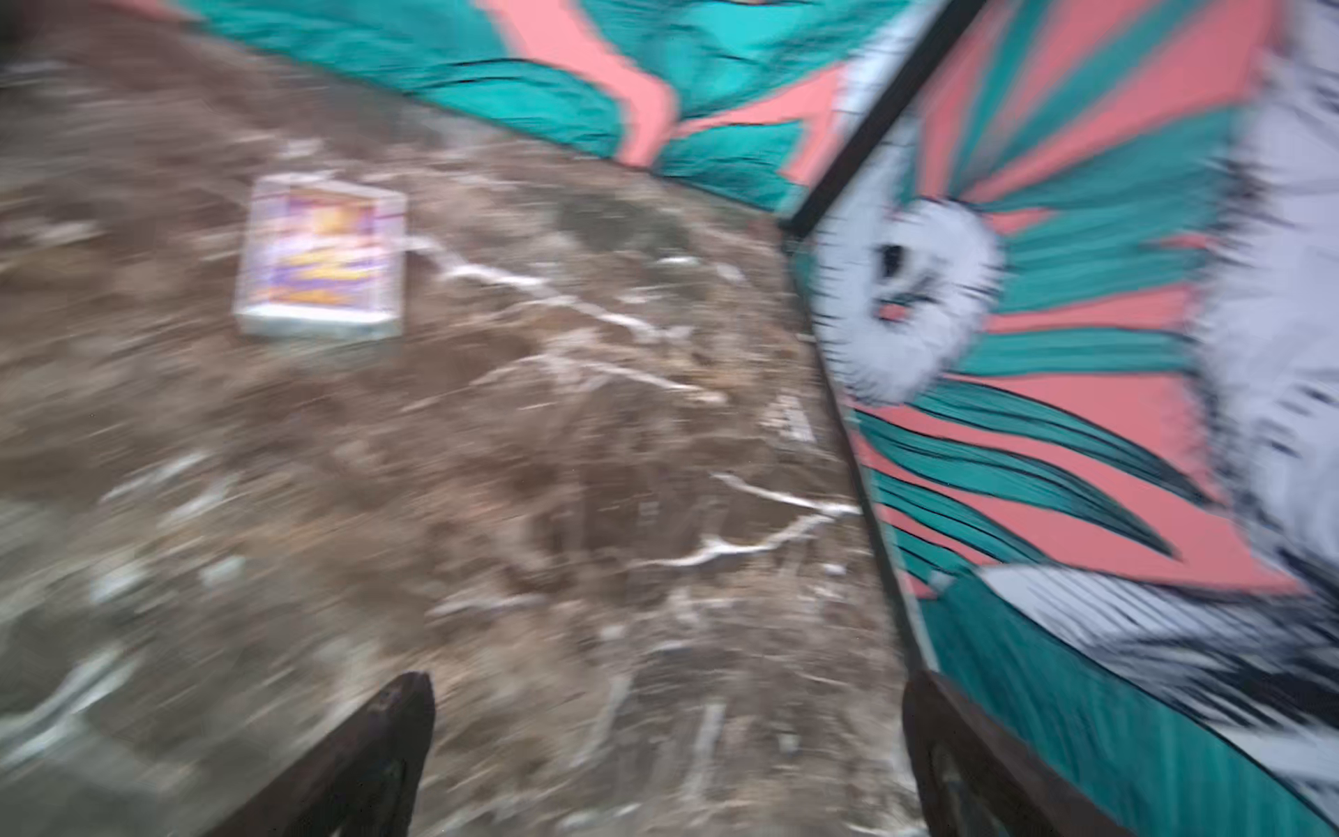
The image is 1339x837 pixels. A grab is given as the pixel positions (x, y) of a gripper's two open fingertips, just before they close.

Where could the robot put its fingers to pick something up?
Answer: [[241, 251], [416, 276]]

